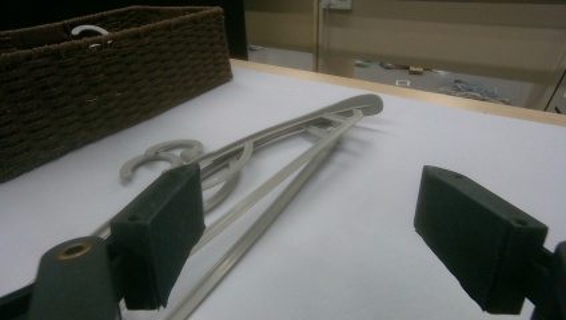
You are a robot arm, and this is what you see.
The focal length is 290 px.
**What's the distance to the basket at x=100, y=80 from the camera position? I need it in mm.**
368 millimetres.

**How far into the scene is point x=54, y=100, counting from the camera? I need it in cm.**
33.6 centimetres.

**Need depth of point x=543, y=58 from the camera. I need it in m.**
1.184 metres.

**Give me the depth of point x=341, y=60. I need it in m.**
1.635 metres.

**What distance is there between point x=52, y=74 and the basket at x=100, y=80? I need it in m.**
0.050 metres.

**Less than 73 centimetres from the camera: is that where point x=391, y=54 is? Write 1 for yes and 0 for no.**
0

